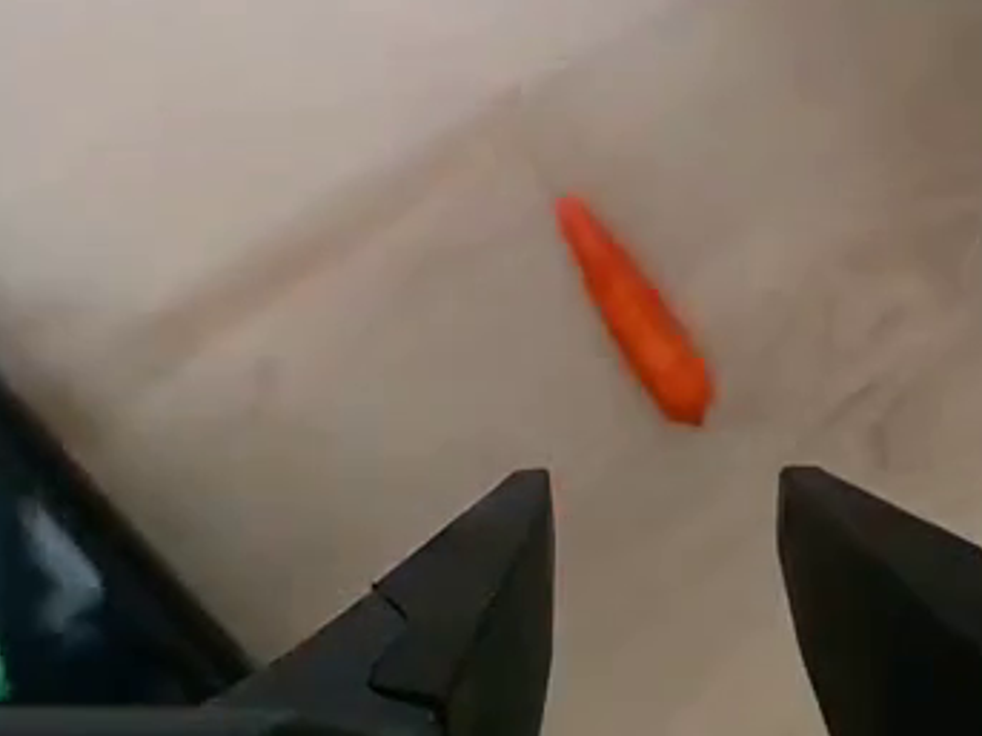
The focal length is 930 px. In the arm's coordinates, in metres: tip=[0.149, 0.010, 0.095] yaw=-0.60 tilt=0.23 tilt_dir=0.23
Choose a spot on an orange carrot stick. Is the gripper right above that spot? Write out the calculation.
Orange carrot stick: pixel (639, 319)
Where the gripper would land: (549, 356)
Gap right in the picture: about 0.018 m
Gap up in the picture: about 0.010 m
Picture right, in the arm's axes = (cos(yaw), sin(yaw)) = (cos(-0.60), sin(-0.60)) = (0.825, -0.565)
Picture up, in the arm's axes = (-sin(yaw), cos(yaw)) = (0.565, 0.825)
Move = gap right * picture right + gap up * picture up = 0.018 * (0.825, -0.565) + 0.010 * (0.565, 0.825) = (0.020, -0.002) m
New position = tip + move = (0.149, 0.010) + (0.020, -0.002) = (0.169, 0.008) m
Length of the move = sqrt(0.020^2 + (-0.002)^2) = 0.02010 m
Lined up (within 0.02 m)? 0.02010 >= 0.02, so no
